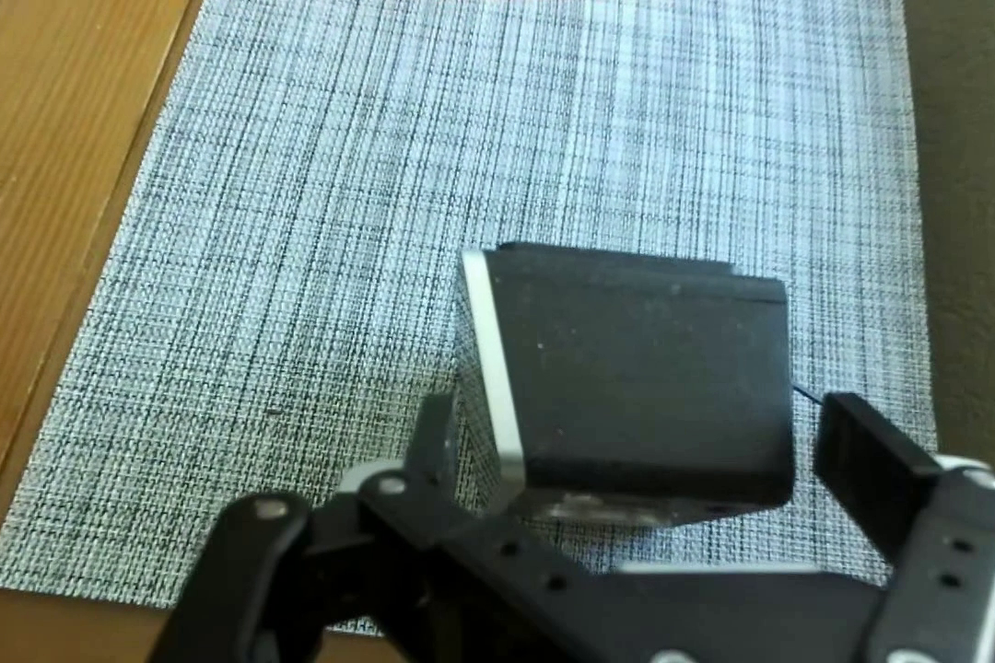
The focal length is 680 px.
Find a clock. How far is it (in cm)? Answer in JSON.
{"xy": [645, 378], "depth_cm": 16.2}
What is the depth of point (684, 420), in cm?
16.0
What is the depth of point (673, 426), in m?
0.159
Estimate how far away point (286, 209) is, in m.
0.270
